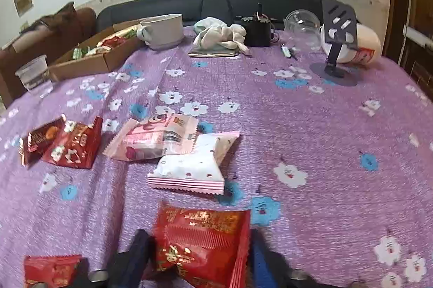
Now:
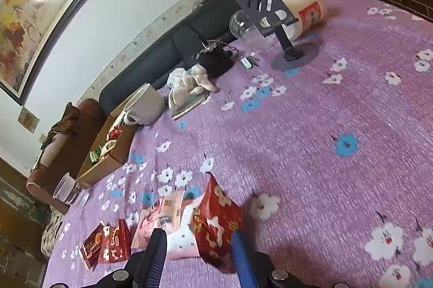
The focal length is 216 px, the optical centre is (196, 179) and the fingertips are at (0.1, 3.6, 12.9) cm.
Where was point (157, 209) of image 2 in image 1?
[163, 122]
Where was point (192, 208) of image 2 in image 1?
[215, 137]
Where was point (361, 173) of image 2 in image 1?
[377, 189]
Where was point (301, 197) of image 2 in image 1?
[328, 181]
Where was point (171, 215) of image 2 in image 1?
[181, 135]
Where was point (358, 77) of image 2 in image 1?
[387, 122]
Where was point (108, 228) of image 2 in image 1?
[73, 123]
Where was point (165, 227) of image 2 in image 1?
[168, 144]
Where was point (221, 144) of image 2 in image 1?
[251, 97]
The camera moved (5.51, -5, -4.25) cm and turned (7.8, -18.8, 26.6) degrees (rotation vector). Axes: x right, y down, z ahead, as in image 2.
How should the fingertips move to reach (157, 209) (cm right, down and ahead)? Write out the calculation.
In image 1: (163, 122)
Lens distortion: small
Without the rotation = (163, 122) rotated by (-7.8, 18.8, -26.6) degrees = (217, 156)
Shift in x = 217 - 157 = 60 px
Pixels from centre = 217 - 196 = 21 px
Depth = (focal length * move right - pixels from centre * move ahead) / shift = (216 * 5.51 - 21 * (-4.25)) / 60 = (1190.16 - (-89.25)) / 60 = 1279.41 / 60 = 21.3 cm
Right of the camera = (x - centre x) * depth / focal length = (157 - 196) * 21.3 / 216 = -3.8 cm
Down from the camera = (y - centre y) * depth / focal length = (209 - 179) * 21.3 / 216 = 3.0 cm
From the fingertips = (right, down, depth) - fingertips = (-3.8, 3.0, 21.3) - (0.1, 3.6, 12.9) = (-3.9, -0.6, 8.4) cm
Would closing now pinch that exact spot? no
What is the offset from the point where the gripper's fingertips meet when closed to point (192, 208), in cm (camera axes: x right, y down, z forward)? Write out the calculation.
In image 1: (215, 137)
Lens distortion: small
Without the rotation = (215, 137) rotated by (-7.8, 18.8, -26.6) degrees = (272, 143)
Shift in x = 272 - 192 = 80 px
Pixels from centre = 272 - 196 = 76 px
Depth = (focal length * move right - pixels from centre * move ahead) / shift = (216 * 5.51 - 76 * (-4.25)) / 80 = (1190.16 - (-323)) / 80 = 1513.16 / 80 = 18.9 cm
Right of the camera = (x - centre x) * depth / focal length = (192 - 196) * 18.9 / 216 = -0.3 cm
Down from the camera = (y - centre y) * depth / focal length = (208 - 179) * 18.9 / 216 = 2.5 cm
From the fingertips = (right, down, depth) - fingertips = (-0.3, 2.5, 18.9) - (0.1, 3.6, 12.9) = (-0.4, -1.1, 6.0) cm
Would closing now pinch that exact spot? no
